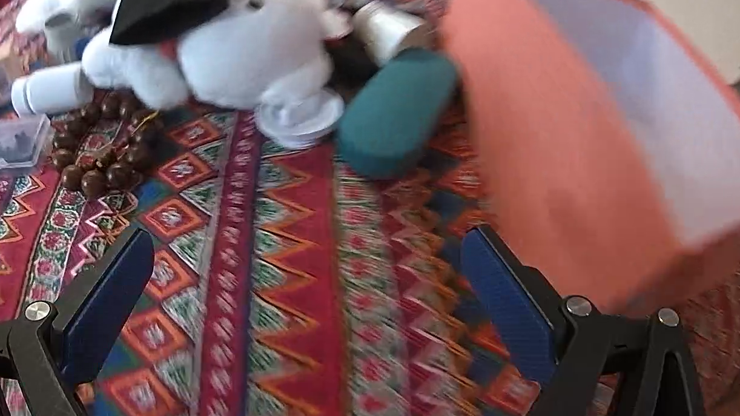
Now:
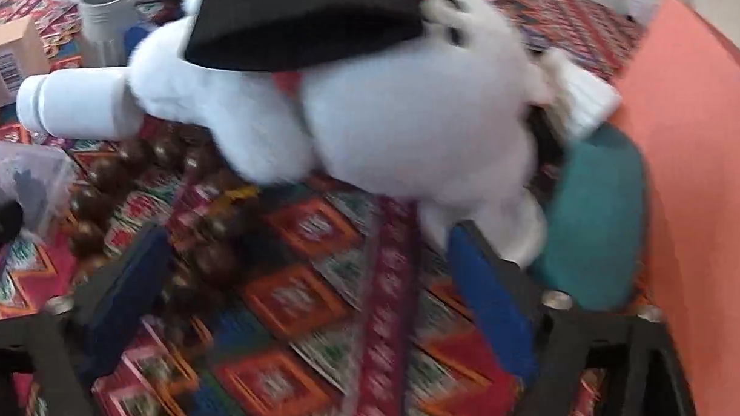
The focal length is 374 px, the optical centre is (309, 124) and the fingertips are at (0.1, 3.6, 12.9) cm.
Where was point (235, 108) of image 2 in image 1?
[141, 68]
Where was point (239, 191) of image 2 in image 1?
[148, 116]
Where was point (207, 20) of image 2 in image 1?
[119, 21]
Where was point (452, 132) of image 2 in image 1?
[255, 59]
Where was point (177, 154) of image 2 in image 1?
[114, 107]
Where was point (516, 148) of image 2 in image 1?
[311, 63]
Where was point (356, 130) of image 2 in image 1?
[203, 67]
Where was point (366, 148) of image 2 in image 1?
[210, 76]
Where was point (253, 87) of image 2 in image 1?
[149, 53]
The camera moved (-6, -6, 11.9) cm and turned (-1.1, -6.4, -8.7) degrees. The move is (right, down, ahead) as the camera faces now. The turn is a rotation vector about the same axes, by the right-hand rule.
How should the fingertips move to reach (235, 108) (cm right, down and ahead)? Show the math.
Same point in image 1: (141, 68)
Lens distortion: too large to triangulate
Depth by eye ≈ 15.1 cm
Right of the camera = (x - centre x) · depth / focal length = (235 - 309) · 15.1 / 374 = -3.0 cm
Down from the camera = (y - centre y) · depth / focal length = (108 - 124) · 15.1 / 374 = -0.6 cm
Offset = (right, down, depth) - fingertips = (-3.0, -0.6, 15.1) - (0.1, 3.6, 12.9) = (-3.1, -4.2, 2.2) cm
Between the fingers? no
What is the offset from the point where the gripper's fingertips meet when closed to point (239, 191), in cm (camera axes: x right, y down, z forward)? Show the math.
Same point in image 1: (148, 116)
Lens distortion: small
With the camera's turn undone = (148, 116) rotated by (1.1, 6.4, 8.7) degrees = (199, 89)
Shift in y = 89 - 191 = -102 px
Pixels from centre = 89 - 124 = -35 px
Depth = (focal length · move down - pixels from centre · move ahead) / shift = (374 · (-6) - (-35) · 11.9) / (-102) = (-2244 - (-416.5)) / (-102) = -1827.5 / (-102) = 17.9 cm
Right of the camera = (x - centre x) · depth / focal length = (239 - 309) · 17.9 / 374 = -3.4 cm
Down from the camera = (y - centre y) · depth / focal length = (191 - 124) · 17.9 / 374 = 3.2 cm
Offset = (right, down, depth) - fingertips = (-3.4, 3.2, 17.9) - (0.1, 3.6, 12.9) = (-3.5, -0.4, 5.0) cm
Between the fingers? no
